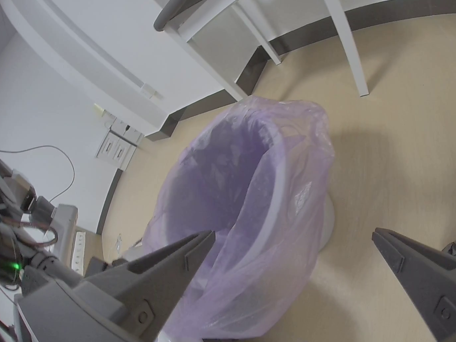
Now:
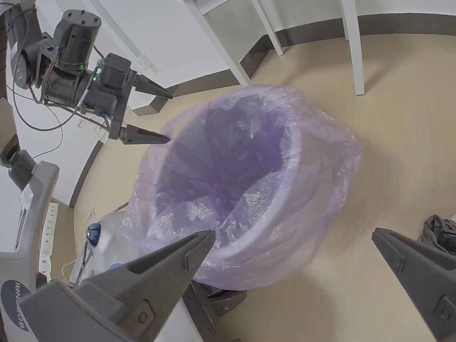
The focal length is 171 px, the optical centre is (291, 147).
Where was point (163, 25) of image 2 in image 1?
[158, 54]
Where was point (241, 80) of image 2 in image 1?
[238, 97]
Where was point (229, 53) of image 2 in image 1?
[221, 74]
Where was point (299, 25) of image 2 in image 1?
[291, 30]
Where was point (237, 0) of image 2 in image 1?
[225, 17]
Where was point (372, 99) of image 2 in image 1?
[377, 98]
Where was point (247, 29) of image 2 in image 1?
[240, 43]
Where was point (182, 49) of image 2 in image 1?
[180, 74]
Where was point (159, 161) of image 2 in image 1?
[161, 203]
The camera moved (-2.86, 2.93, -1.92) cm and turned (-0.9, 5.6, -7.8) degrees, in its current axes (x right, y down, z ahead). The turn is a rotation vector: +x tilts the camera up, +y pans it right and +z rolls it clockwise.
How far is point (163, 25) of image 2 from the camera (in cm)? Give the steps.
Match in image 1: (158, 54)
Lens distortion: too large to triangulate
Depth by eye ≈ 53.6 cm
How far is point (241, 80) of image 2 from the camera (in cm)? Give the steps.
Match in image 1: (238, 97)
Lens distortion: too large to triangulate
Depth by eye ≈ 49.3 cm
